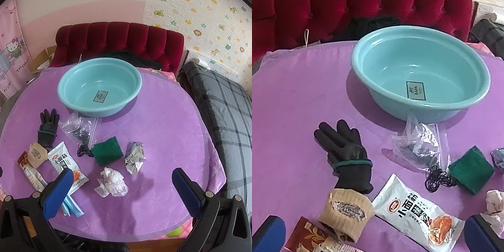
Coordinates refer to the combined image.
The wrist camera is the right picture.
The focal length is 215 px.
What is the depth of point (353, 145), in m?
0.34
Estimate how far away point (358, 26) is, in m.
0.83
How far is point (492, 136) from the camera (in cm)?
39.2
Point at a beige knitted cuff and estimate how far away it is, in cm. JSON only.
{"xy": [347, 216], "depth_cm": 27.9}
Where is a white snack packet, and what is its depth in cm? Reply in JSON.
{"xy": [419, 214], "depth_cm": 30.0}
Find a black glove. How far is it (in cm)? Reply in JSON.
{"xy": [347, 158], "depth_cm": 32.6}
